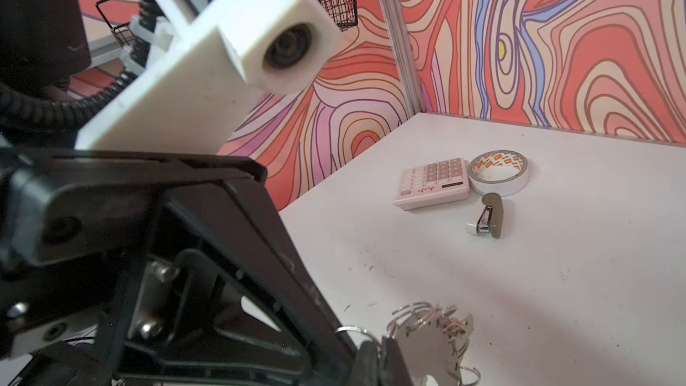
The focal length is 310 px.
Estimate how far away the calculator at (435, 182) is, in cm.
51.4
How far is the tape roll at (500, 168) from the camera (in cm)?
46.2
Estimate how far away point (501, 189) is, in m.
0.465
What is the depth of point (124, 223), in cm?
9.0
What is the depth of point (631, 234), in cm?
35.1
